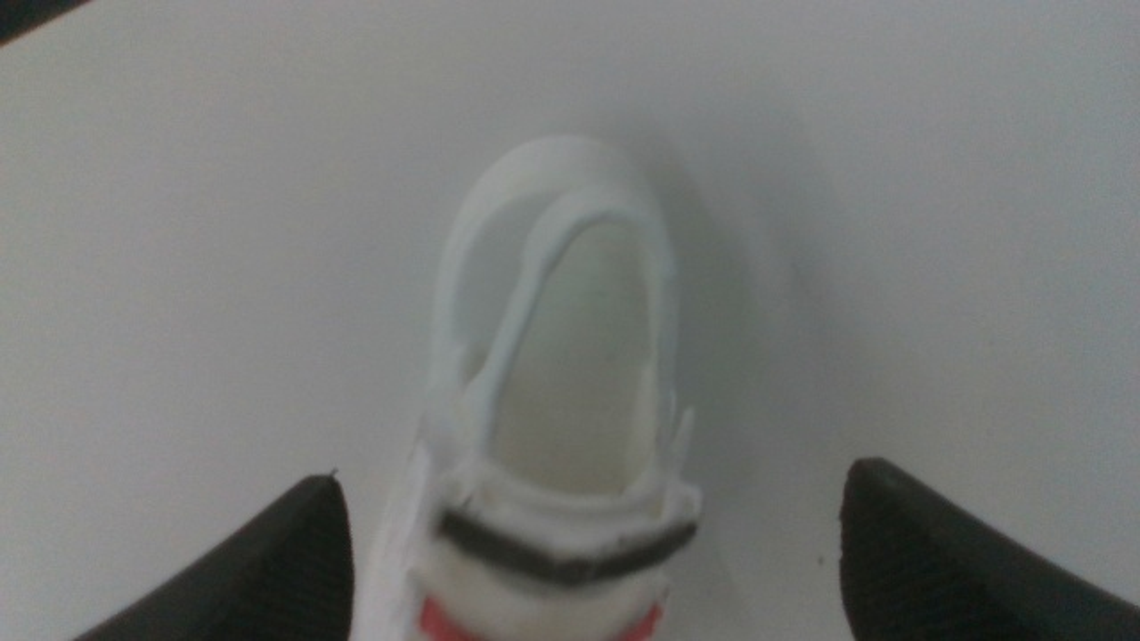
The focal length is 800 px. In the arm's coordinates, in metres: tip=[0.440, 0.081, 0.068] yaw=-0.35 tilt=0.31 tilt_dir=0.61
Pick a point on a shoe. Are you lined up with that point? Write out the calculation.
Shoe: pixel (556, 428)
Spot straight below the gripper: (551, 428)
Gap right in the image ≈ 0.001 m
Gap up in the image ≈ -0.001 m
Image right, in the arm's axes = (cos(yaw), sin(yaw)) = (cos(-0.35), sin(-0.35)) = (0.939, -0.343)
Image up, in the arm's axes = (-sin(yaw), cos(yaw)) = (0.343, 0.939)
Move = gap right × image right + gap up × image up = 0.001 × (0.939, -0.343) + (-0.001) × (0.343, 0.939) = (0.001, -0.001) m
New position = tip + move = (0.440, 0.081) + (0.001, -0.001) = (0.441, 0.080) m
Length of the move = √(0.001² + (-0.001)²) = 0.001 m
Lined up (within 0.02 m)? 0.001 < 0.02, so yes
